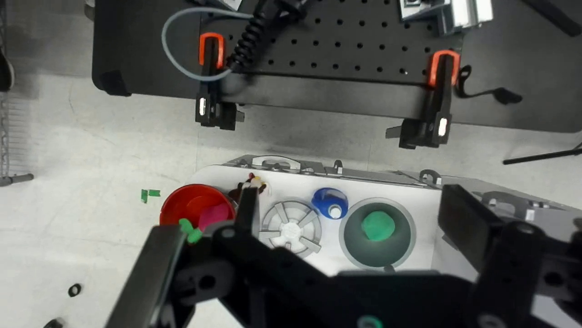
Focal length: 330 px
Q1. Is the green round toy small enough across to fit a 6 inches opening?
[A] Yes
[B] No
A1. A

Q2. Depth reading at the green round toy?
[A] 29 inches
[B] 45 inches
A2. A

